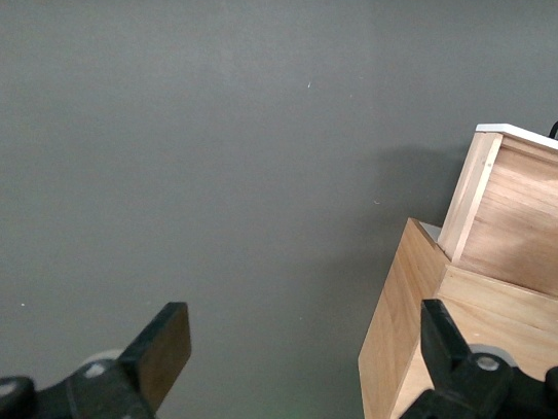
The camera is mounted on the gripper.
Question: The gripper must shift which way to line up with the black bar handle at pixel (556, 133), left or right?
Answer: Right.

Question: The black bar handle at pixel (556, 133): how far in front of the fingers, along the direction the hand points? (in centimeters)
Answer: ~30.6 cm.

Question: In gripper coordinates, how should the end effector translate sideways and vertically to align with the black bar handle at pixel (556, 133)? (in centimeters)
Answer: Right by 27.1 cm and up by 8.6 cm.

